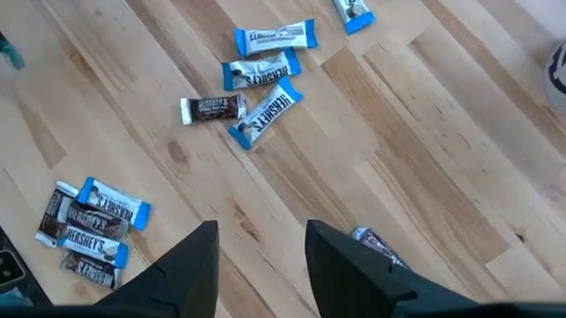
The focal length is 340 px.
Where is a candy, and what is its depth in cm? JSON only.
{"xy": [260, 72], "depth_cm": 39.3}
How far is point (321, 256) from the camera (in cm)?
9.0
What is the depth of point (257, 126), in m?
0.394
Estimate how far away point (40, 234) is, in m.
0.436
